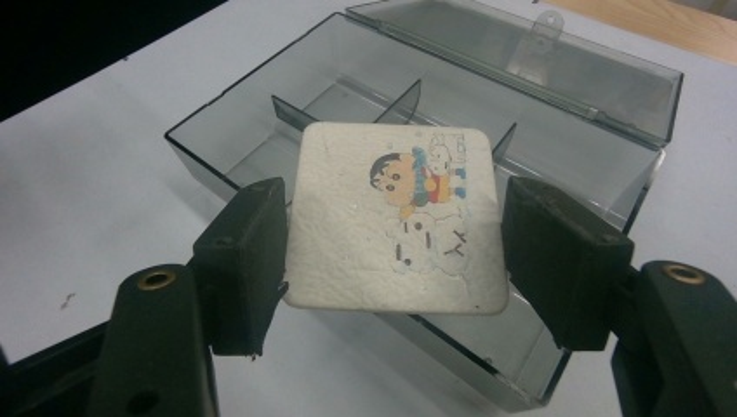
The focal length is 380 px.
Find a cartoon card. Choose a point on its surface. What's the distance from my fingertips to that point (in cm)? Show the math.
Where the fingertips would meet: at (397, 230), depth: about 11.2 cm
Cartoon card: at (395, 244), depth: about 9.1 cm
Forward = object depth - fingertip depth = 9.1 - 11.2 = -2.1 cm
Right of the fingertips: about -0.2 cm
Down from the fingertips: about 0.2 cm
Straight-line distance = sqrt(forward^2 + right^2 + down^2) = sqrt((-2.1)^2 + (-0.2)^2 + 0.2^2) = 2.1 cm
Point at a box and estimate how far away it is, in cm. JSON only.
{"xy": [411, 61], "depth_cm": 21.2}
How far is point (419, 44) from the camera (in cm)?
20.3
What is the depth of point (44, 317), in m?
0.17
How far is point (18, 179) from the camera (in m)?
0.22
